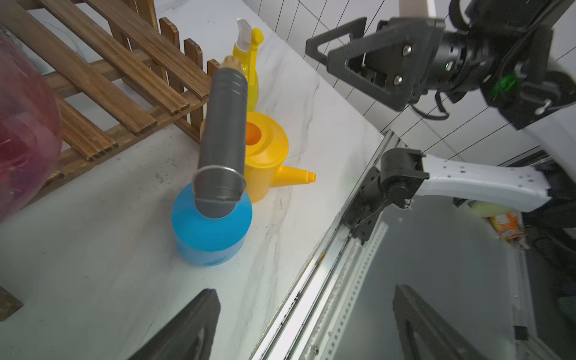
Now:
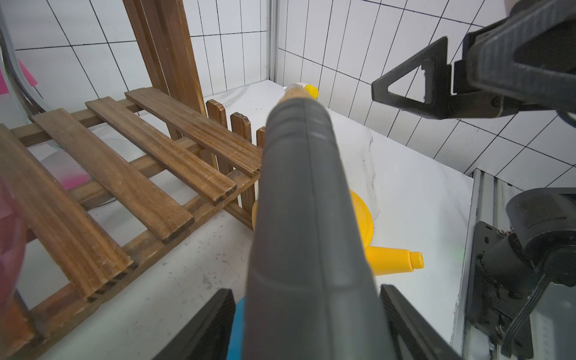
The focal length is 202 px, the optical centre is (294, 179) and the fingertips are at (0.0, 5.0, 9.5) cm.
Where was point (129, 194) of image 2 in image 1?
[100, 94]
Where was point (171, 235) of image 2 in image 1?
[141, 130]
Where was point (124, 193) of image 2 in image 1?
[95, 92]
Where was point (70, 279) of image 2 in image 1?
[71, 145]
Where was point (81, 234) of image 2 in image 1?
[68, 117]
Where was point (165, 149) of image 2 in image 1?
[122, 58]
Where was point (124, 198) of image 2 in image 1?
[96, 96]
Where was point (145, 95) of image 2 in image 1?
out of view
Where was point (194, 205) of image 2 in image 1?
[155, 112]
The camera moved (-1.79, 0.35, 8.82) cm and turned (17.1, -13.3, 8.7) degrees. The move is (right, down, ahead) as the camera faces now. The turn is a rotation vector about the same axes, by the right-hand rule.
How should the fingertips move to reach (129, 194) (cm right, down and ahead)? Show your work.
Match in image 1: (100, 94)
Lens distortion: small
Without the rotation = (100, 94) rotated by (-17.1, 13.3, -8.7) degrees = (177, 187)
Shift in x = 177 - 129 = 48 px
Pixels from centre = 177 - 294 = -117 px
Depth = (focal length × move right - pixels from centre × move ahead) / shift = (202 × (-1.79) - (-117) × 8.82) / 48 = (-361.58 - (-1031.94)) / 48 = 670.36 / 48 = 14.0 cm
Right of the camera = (x - centre x) × depth / focal length = (129 - 294) × 14.0 / 202 = -11.4 cm
Down from the camera = (y - centre y) × depth / focal length = (194 - 179) × 14.0 / 202 = 1.0 cm
From the fingertips = (right, down, depth) - fingertips = (-11.4, 1.0, 14.0) - (0.0, 5.0, 9.5) = (-11.4, -4.0, 4.5) cm
Between the fingers? no
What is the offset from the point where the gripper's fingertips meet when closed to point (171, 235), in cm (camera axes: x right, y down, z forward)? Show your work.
Match in image 1: (141, 130)
Lens distortion: small
Without the rotation = (141, 130) rotated by (-17.1, 13.3, -8.7) degrees = (205, 211)
Shift in x = 205 - 171 = 34 px
Pixels from centre = 205 - 294 = -89 px
Depth = (focal length × move right - pixels from centre × move ahead) / shift = (202 × (-1.79) - (-89) × 8.82) / 34 = (-361.58 - (-784.98)) / 34 = 423.4 / 34 = 12.5 cm
Right of the camera ≈ -7.7 cm
Down from the camera ≈ 3.2 cm
From the fingertips = (right, down, depth) - fingertips = (-7.7, 3.2, 12.5) - (0.0, 5.0, 9.5) = (-7.7, -1.8, 3.0) cm
Between the fingers? no
